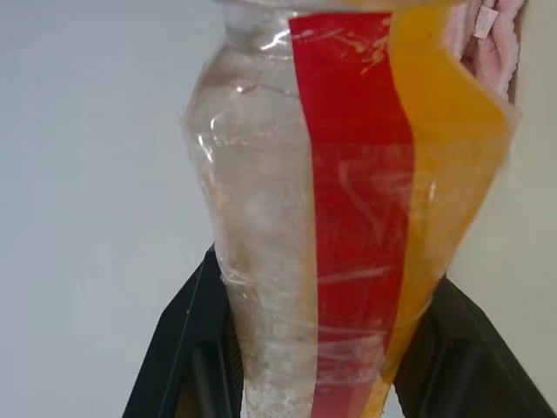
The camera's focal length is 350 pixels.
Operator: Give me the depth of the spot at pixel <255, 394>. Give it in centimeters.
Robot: 7.6 cm.
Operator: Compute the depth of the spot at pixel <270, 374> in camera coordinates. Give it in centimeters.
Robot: It's roughly 7.3 cm from the lens.
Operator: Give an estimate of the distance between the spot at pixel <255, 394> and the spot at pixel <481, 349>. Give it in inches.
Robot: Close to 1.9 in.
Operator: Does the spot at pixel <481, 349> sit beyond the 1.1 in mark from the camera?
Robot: yep
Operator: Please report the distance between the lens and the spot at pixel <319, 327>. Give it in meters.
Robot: I'd say 0.066 m.
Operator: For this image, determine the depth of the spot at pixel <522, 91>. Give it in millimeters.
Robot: 296 mm from the camera.
